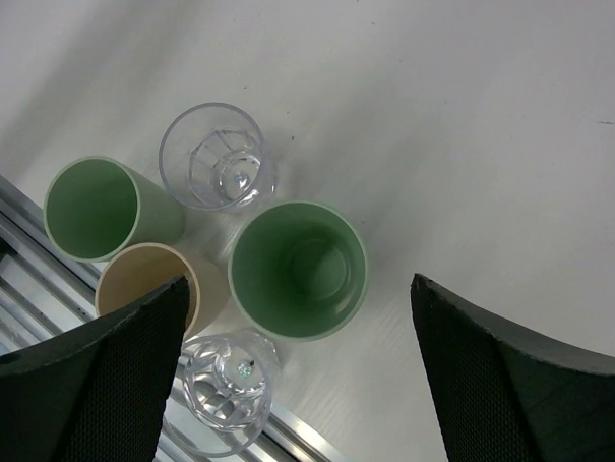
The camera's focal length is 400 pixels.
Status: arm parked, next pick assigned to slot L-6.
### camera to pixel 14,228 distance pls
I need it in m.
0.41 meters.

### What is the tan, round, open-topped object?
A cup

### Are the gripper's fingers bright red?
No, they're black

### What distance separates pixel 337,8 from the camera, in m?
0.39 meters.

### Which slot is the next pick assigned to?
L-6

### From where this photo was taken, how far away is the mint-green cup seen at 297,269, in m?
0.37 meters.

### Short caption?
Gripper above cups on a pale surface

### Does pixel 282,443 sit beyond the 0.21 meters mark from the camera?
Yep.

